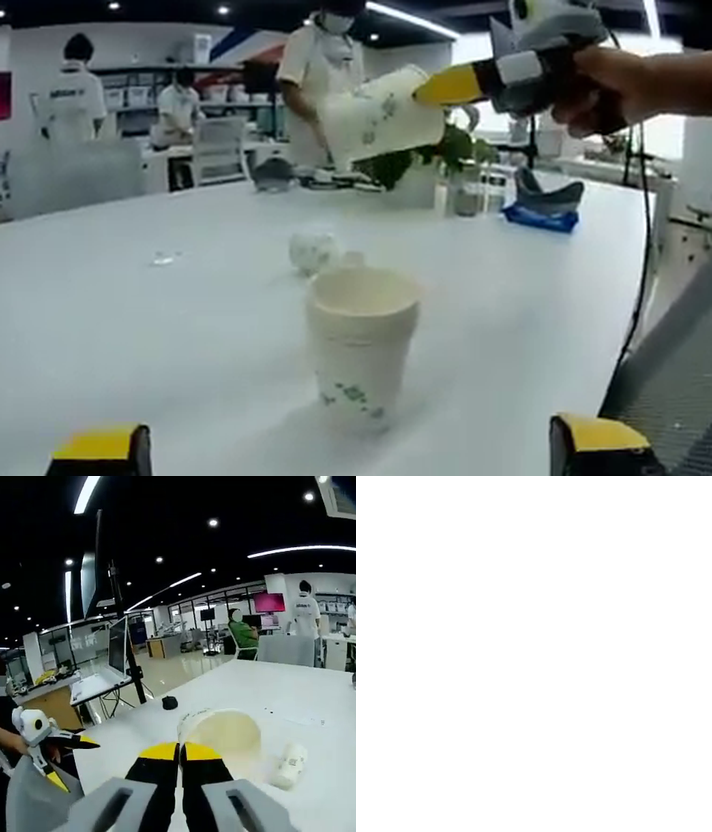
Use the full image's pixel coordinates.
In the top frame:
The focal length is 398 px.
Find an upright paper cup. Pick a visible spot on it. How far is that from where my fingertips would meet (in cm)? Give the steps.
Where the fingertips would meet: pixel (339, 391), depth ~ 12.4 cm
Upright paper cup: pixel (360, 341), depth ~ 22.2 cm
Ahead = object depth - fingertip depth = 22.2 - 12.4 = 9.8 cm
Right of the fingertips ~ 1.0 cm
Down from the fingertips ~ 0.8 cm
Straight-line distance = sqrt(ahead**2 + right**2 + down**2) = sqrt(9.8**2 + 1.0**2 + 0.8**2) = 9.9 cm
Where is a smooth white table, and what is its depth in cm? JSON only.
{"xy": [21, 353], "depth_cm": 29.9}
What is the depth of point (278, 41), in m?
5.508
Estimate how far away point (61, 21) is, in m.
3.401
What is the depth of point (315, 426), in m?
0.266
